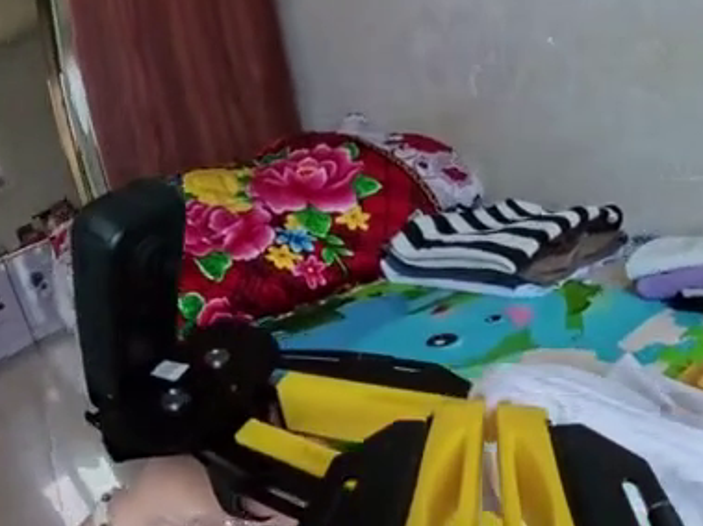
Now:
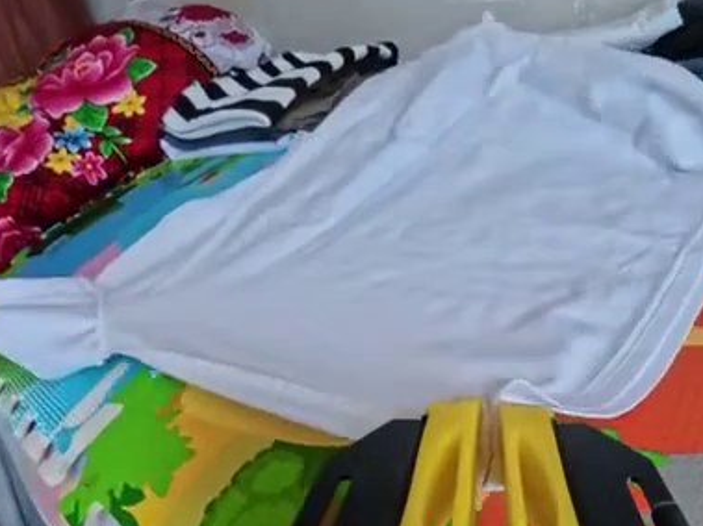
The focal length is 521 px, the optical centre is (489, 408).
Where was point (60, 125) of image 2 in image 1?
[281, 221]
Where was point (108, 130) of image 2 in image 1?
[331, 238]
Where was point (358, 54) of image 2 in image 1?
[591, 215]
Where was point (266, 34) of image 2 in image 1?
[482, 176]
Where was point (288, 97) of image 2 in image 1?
[531, 247]
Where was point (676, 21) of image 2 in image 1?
out of view
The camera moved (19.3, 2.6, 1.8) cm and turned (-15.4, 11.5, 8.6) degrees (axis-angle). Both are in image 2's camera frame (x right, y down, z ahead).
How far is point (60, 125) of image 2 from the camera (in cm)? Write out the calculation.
Same point in image 1: (281, 221)
Lens distortion: too large to triangulate
Depth ~ 79.9 cm
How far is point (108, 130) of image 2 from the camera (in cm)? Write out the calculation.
Same point in image 1: (331, 238)
Lens distortion: too large to triangulate
Depth ~ 84.6 cm
